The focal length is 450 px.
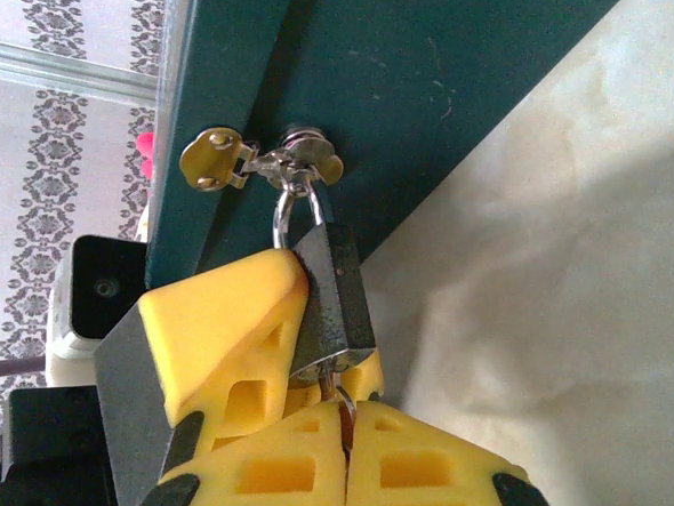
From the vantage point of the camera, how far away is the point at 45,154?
2.235ft

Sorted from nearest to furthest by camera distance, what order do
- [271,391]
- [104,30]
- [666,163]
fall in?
[666,163] → [271,391] → [104,30]

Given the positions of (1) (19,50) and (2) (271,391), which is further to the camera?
(1) (19,50)

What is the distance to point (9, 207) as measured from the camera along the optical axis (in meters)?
0.646

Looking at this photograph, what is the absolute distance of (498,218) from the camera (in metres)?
0.109

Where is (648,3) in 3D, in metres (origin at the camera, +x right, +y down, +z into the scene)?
(0.056, -0.044, 0.080)

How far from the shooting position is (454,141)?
0.115m

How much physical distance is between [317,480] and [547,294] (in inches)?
2.42

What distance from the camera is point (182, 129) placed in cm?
9.6

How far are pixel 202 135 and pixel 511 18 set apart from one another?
0.217 ft

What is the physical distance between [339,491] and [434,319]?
0.075 m

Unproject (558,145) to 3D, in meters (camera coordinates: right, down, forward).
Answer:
(0.047, -0.023, 0.095)

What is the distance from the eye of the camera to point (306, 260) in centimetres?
9.9

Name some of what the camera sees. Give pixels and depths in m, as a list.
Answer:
- key [342,394]: 0.097 m
- small dark padlock [334,302]: 0.091 m

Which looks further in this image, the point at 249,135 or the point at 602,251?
the point at 249,135

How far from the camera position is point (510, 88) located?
4.00 inches

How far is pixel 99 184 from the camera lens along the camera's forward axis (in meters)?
0.706

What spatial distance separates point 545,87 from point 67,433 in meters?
0.150
